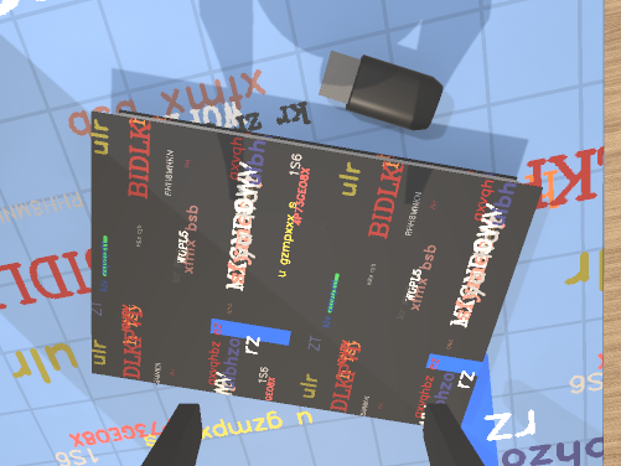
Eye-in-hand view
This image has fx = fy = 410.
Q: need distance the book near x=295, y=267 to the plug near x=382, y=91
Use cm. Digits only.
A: 9.7
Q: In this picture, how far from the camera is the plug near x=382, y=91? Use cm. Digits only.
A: 19.6
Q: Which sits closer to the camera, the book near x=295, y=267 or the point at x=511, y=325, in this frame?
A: book near x=295, y=267
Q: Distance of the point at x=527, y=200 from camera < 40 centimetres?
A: yep
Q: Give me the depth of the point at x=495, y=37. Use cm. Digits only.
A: 20.6
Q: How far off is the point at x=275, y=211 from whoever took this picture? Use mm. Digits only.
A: 207
